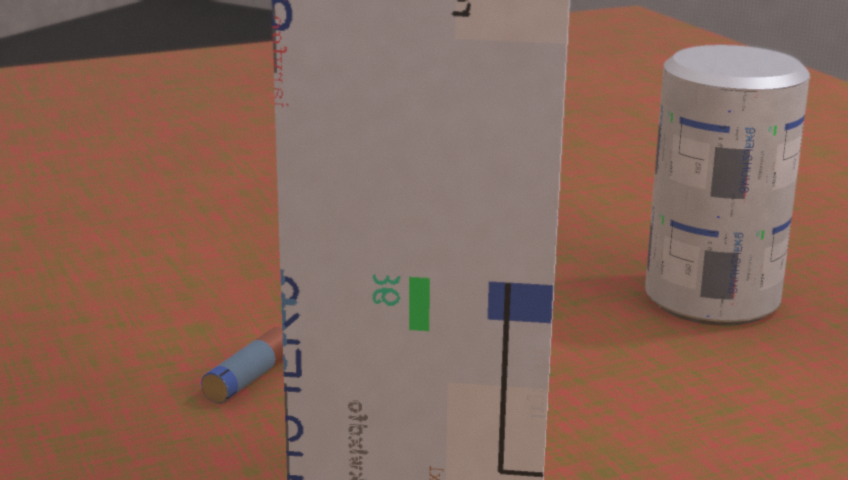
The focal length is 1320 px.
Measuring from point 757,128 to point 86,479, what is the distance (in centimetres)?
32.3

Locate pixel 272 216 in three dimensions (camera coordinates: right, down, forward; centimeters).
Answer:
(-8.6, -1.3, 75.6)

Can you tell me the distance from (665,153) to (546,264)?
0.855 ft

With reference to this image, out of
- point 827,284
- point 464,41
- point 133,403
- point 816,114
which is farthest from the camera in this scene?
point 816,114

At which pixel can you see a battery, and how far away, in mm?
(243,367), 562 mm

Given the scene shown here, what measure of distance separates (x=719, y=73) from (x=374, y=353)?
10.63 inches

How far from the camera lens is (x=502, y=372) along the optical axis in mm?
389

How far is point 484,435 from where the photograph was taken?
39.8cm

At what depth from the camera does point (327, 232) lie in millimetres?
378

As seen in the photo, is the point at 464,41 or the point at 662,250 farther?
the point at 662,250

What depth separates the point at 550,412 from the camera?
0.554m

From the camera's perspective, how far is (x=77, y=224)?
29.17 inches

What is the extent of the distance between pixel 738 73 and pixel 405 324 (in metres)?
0.270

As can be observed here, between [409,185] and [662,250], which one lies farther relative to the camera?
[662,250]

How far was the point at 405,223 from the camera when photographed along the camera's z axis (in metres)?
0.374

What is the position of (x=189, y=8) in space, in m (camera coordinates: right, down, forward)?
(-0.774, -0.764, 4.369)

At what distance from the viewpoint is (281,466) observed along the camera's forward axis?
1.683 ft

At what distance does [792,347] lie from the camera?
0.612m
